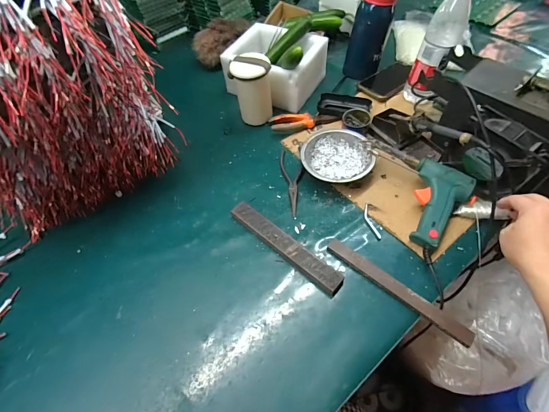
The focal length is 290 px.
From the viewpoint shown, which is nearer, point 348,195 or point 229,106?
point 348,195

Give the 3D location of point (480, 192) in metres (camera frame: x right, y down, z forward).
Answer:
(0.345, -0.023, 0.482)

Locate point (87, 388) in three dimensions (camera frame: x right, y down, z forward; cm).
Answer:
(-22.9, 22.3, 36.4)

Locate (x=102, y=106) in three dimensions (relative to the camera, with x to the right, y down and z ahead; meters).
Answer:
(-0.274, -0.158, 0.472)

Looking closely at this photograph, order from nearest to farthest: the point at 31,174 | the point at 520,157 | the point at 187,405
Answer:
1. the point at 187,405
2. the point at 520,157
3. the point at 31,174

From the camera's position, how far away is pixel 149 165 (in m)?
0.561

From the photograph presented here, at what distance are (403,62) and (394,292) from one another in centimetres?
58.4

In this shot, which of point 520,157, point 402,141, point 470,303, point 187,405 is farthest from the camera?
point 470,303

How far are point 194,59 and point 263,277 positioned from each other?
63.4 centimetres

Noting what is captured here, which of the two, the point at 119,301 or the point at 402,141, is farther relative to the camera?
the point at 402,141

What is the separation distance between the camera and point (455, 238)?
447 millimetres

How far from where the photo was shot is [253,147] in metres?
0.602

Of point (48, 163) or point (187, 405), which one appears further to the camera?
point (48, 163)

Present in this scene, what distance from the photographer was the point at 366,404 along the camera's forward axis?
2.845ft

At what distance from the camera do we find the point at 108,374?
373 mm

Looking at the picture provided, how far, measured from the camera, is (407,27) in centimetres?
78.9

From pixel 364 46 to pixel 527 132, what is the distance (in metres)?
0.386

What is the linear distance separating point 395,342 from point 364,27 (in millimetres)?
615

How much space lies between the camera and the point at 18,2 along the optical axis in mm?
337

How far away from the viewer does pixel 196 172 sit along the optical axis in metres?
0.569

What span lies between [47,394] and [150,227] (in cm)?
24.8

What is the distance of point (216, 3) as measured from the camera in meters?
0.759

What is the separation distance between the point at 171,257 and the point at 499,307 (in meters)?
0.639
